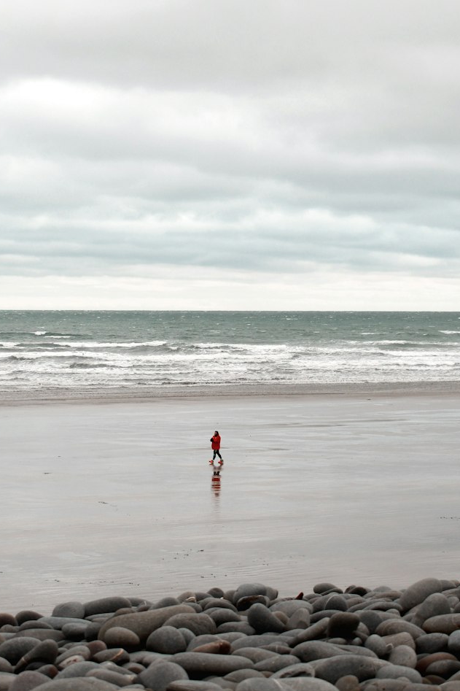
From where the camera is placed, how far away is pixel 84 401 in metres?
26.2

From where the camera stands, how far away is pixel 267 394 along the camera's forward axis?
29.0 meters

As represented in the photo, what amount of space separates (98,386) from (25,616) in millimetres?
25633

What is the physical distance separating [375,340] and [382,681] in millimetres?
67487

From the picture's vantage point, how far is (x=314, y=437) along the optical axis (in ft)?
59.8

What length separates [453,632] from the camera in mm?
5686

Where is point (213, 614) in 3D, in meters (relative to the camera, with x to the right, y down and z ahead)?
(-0.11, 1.74, 6.43)

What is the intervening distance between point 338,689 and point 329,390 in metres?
26.0

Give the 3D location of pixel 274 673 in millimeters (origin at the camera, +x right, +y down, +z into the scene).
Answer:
(232, 1707, 5167)

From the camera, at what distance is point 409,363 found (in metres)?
46.9

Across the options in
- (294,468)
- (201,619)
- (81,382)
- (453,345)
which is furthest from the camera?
(453,345)

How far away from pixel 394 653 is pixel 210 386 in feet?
89.6

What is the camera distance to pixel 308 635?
5857 millimetres

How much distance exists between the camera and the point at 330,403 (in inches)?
1026

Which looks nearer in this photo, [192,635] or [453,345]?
[192,635]

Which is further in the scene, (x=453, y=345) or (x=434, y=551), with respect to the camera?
(x=453, y=345)

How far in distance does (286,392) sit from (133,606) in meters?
23.4

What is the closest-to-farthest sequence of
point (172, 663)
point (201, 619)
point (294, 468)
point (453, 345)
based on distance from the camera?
1. point (172, 663)
2. point (201, 619)
3. point (294, 468)
4. point (453, 345)

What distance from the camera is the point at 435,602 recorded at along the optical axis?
6.27m

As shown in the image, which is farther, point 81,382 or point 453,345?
point 453,345

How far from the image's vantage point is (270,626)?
6179 mm

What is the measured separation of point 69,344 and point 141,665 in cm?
5699

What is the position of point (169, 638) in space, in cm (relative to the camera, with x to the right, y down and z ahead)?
(-35, 169, 570)
